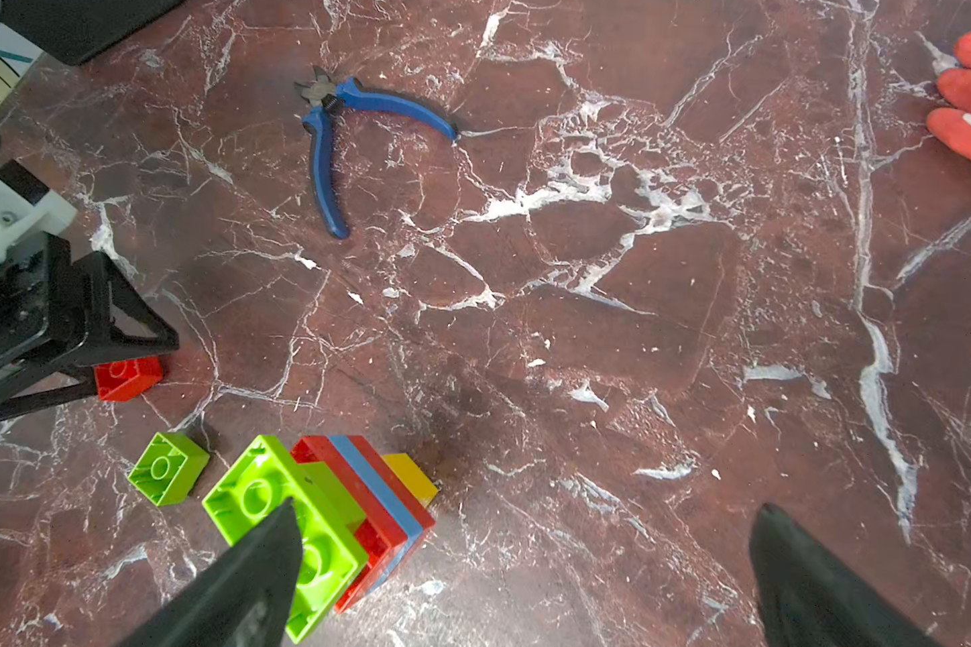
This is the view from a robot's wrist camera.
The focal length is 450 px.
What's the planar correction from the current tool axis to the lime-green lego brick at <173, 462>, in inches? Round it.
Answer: Left: 9 inches, then down: 6 inches
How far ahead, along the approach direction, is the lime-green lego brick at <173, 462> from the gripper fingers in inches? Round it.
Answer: 6 inches
